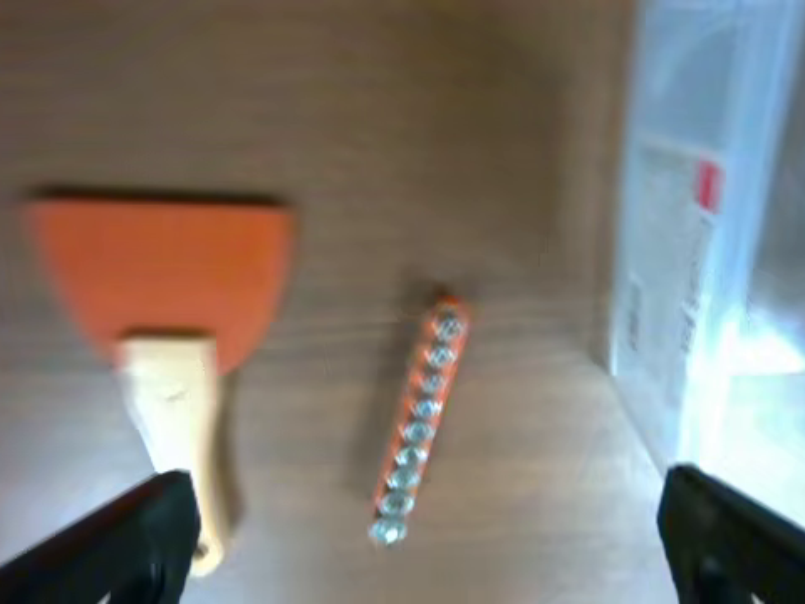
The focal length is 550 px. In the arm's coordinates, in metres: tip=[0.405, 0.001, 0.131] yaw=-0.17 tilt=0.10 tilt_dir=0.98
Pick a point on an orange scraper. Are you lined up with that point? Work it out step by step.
Orange scraper: pixel (168, 269)
Where the gripper would land: (417, 263)
Gap right in the picture ~ -0.100 m
Gap up in the picture ~ 0.001 m
Picture right, in the arm's axes = (cos(yaw), sin(yaw)) = (cos(-0.17), sin(-0.17)) = (0.986, -0.169)
Picture up, in the arm's axes = (-sin(yaw), cos(yaw)) = (0.169, 0.986)
Move = gap right * picture right + gap up * picture up = -0.100 * (0.986, -0.169) + 0.001 * (0.169, 0.986) = (-0.098, 0.018) m
Goal = tip + move = (0.405, 0.001) + (-0.098, 0.018) = (0.307, 0.019) m
Length of the move = sqrt((-0.098)**2 + 0.018**2) = 0.100 m
Lined up (within 0.02 m)? 0.100 >= 0.02, so no
